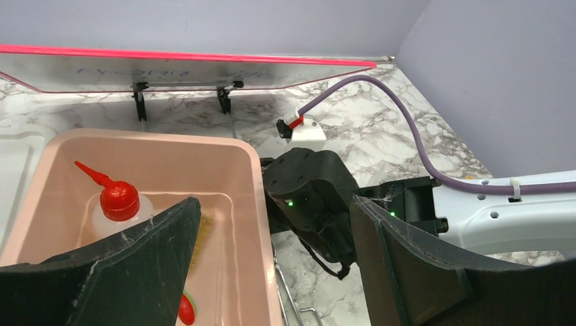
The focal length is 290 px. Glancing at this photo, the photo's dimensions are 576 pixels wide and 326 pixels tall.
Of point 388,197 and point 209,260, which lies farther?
point 209,260

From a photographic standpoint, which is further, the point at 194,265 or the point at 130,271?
the point at 194,265

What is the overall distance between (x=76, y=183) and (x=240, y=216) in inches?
7.33

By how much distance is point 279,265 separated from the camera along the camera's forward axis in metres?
0.434

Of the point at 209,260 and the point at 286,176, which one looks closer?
the point at 286,176

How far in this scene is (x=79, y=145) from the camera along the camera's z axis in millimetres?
300

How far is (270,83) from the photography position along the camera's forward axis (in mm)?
511

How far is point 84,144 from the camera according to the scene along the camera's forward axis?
302 millimetres

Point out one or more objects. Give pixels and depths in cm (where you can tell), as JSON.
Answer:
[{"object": "red nozzle", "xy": [119, 204], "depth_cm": 27.4}, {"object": "small brush", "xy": [200, 234]}]

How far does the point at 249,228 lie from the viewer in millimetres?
335

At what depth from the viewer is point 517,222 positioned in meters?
0.222

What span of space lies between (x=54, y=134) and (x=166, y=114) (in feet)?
0.552

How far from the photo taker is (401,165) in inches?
25.70

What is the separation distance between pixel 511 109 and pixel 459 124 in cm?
13.4

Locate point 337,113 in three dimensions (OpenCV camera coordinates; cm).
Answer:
(11.1, -12.4, 69.2)

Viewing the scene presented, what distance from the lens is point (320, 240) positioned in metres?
0.292

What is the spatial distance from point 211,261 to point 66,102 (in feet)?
1.200

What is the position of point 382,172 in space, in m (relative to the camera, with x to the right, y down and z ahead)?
(0.192, 0.013, 0.617)
